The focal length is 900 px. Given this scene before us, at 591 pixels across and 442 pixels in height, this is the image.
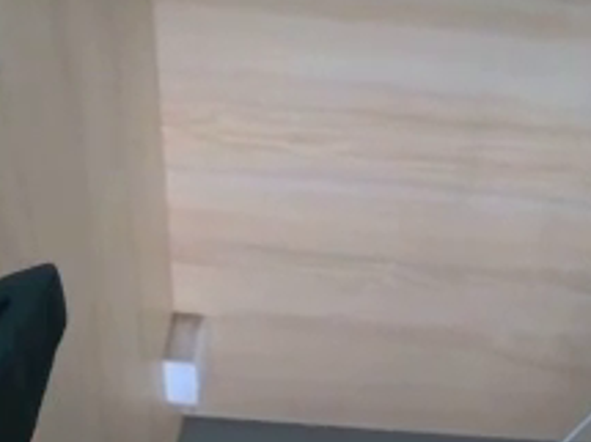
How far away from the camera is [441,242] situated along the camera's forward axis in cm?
108.6

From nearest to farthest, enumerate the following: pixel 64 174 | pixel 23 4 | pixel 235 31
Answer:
pixel 23 4 < pixel 64 174 < pixel 235 31

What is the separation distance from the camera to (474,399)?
1258mm

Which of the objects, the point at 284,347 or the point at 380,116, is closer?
the point at 380,116

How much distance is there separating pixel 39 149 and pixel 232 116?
0.413 meters

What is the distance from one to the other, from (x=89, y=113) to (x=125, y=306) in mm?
226

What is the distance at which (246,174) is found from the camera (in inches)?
40.93

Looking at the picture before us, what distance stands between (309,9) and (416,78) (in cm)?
12.8

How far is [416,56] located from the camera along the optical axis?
0.940 m

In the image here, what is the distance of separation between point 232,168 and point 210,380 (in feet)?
1.162

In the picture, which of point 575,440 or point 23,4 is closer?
point 23,4

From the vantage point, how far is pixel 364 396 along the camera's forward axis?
1.265 metres

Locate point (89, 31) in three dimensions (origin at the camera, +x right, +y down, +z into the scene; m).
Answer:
(-0.146, -0.133, 0.700)

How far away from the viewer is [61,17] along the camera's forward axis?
0.634 m

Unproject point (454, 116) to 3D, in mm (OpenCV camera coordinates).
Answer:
(168, -105, 981)

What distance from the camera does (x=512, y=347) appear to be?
1.189 meters

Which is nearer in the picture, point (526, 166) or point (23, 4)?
point (23, 4)

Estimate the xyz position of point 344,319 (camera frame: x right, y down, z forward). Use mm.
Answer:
(65, 128, 1171)

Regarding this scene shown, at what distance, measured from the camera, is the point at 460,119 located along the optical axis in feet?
3.216

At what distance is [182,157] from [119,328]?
24.7 cm

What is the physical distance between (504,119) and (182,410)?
613 millimetres

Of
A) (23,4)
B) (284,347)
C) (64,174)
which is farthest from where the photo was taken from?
(284,347)

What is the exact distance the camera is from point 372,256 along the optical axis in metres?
1.104
